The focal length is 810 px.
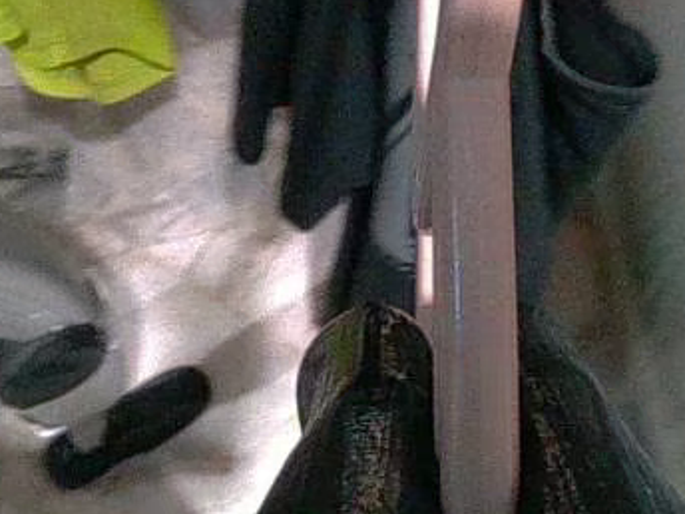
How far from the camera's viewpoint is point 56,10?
2.549 ft

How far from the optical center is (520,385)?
70 mm

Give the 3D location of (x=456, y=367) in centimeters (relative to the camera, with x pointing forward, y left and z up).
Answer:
(6.6, -0.9, -0.9)

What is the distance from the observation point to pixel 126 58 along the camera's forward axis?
0.845 m

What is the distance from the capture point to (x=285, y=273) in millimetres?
929

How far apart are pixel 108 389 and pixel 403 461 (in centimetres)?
60.7

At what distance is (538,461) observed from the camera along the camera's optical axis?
0.063 metres

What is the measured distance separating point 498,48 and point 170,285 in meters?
0.885

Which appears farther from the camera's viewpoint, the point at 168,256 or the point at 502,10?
the point at 168,256

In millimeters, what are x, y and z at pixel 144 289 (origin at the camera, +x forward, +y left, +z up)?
(935, 227, -39)

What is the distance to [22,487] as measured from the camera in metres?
0.859

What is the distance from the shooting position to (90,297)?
1.850 feet

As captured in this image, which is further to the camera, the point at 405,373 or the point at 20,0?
the point at 20,0

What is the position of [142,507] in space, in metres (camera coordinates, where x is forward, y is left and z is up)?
(0.824, 0.204, -0.256)

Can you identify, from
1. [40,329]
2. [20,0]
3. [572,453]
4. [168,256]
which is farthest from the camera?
[168,256]

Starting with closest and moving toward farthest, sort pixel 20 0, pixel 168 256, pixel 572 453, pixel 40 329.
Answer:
pixel 572 453, pixel 40 329, pixel 20 0, pixel 168 256

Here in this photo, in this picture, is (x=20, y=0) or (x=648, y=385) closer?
(x=648, y=385)

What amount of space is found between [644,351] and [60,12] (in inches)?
23.86

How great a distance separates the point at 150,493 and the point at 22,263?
41.9 cm

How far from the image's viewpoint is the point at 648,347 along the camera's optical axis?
1.804 ft

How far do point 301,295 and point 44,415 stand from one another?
372 mm

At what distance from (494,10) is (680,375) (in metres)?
0.494

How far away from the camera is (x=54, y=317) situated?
526 millimetres
